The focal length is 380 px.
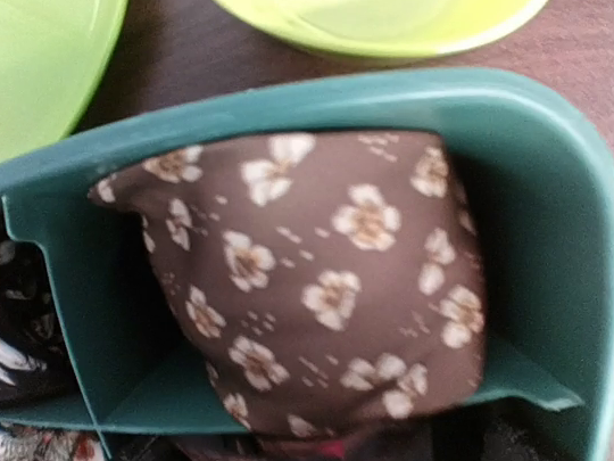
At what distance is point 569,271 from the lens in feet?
0.213

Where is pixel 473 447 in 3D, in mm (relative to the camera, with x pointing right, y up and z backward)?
(45, -60, -87)

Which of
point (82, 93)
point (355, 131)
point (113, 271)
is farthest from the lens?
point (82, 93)

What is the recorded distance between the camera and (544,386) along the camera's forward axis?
0.230 feet

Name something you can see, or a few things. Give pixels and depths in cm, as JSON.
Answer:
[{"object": "green tray", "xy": [575, 241], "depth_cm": 6.2}]

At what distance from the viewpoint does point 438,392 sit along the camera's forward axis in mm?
71

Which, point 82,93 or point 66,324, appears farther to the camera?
point 82,93

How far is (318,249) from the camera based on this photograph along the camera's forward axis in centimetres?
6.3

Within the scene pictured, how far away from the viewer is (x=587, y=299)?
0.194ft

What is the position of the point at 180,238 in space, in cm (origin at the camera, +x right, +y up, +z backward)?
(-2.4, -0.1, -6.9)

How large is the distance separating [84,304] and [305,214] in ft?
0.223

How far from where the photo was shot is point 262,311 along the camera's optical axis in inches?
2.63

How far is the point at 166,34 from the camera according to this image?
0.450 feet

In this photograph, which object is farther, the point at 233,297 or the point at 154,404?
the point at 154,404

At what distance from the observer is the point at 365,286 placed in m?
0.065

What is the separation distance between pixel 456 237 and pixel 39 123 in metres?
0.167

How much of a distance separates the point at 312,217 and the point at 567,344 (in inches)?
2.41

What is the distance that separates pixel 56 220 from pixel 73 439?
6.3cm
